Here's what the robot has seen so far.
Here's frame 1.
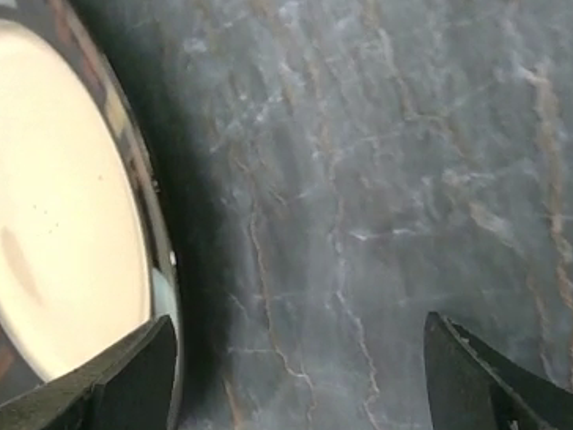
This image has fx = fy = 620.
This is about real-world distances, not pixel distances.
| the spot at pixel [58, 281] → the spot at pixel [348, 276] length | 14.9 centimetres. |
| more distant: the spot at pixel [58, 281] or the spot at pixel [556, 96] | The spot at pixel [58, 281]. |
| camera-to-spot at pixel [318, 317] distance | 17.7 centimetres. |
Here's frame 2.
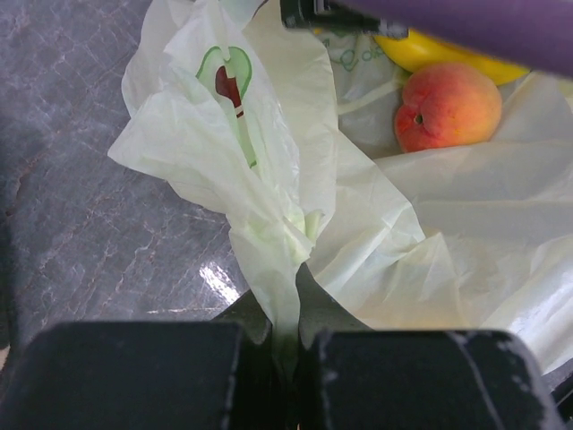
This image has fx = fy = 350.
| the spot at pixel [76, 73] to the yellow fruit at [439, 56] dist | 30.1 centimetres. |
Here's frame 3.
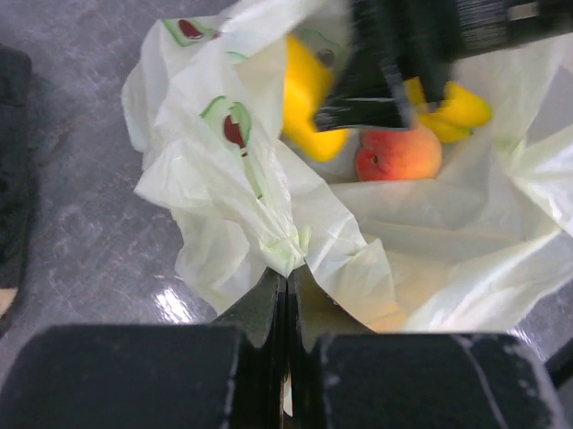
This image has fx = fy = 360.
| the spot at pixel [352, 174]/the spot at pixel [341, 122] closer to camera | The spot at pixel [341, 122]. |
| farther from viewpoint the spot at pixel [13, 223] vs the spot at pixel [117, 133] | The spot at pixel [117, 133]. |
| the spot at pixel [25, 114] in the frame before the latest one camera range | 28.7 centimetres. |
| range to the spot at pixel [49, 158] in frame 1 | 24.0 centimetres. |
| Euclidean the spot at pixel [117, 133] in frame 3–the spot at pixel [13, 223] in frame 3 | 11.4 centimetres. |
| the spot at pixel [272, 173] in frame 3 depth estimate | 13.6 centimetres. |
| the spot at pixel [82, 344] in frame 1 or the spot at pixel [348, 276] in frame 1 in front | The spot at pixel [348, 276] in frame 1. |
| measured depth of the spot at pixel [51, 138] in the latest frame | 32.8 centimetres. |
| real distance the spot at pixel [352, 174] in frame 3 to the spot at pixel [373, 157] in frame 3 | 4.3 centimetres. |
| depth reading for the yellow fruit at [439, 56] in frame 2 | 28.5 centimetres. |
